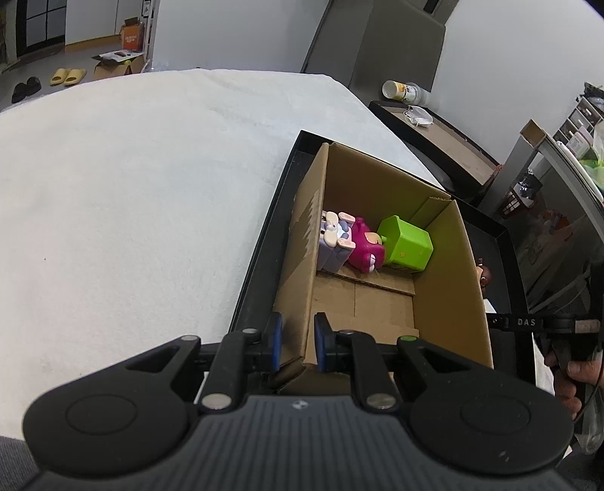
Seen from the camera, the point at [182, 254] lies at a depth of 10.0 inches.
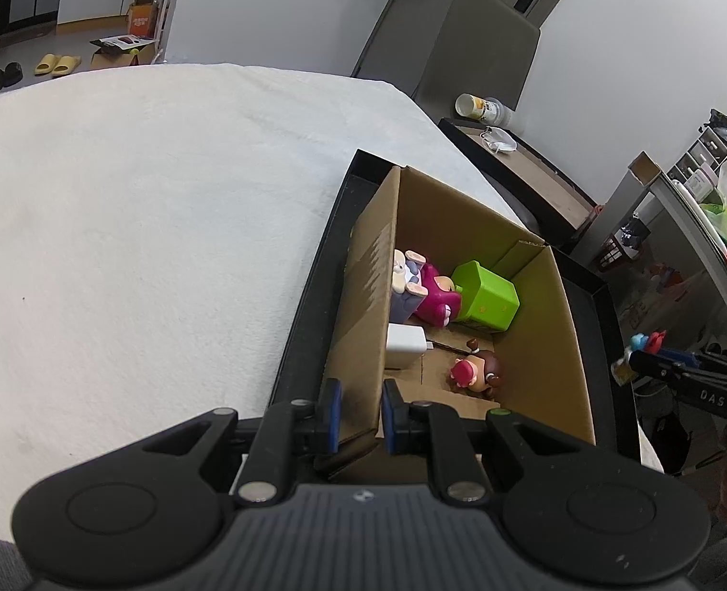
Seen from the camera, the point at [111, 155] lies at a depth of 11.2 inches.
